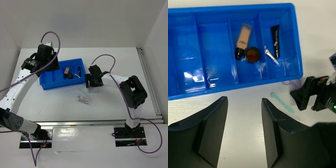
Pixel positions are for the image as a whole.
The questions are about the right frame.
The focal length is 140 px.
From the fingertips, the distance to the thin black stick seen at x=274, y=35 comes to 32.9cm.
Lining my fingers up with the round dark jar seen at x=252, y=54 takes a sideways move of 1.3cm to the right.
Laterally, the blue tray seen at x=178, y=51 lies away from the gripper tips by 18.9cm to the left.
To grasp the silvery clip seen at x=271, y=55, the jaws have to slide right.
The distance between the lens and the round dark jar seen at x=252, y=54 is 39.0cm.
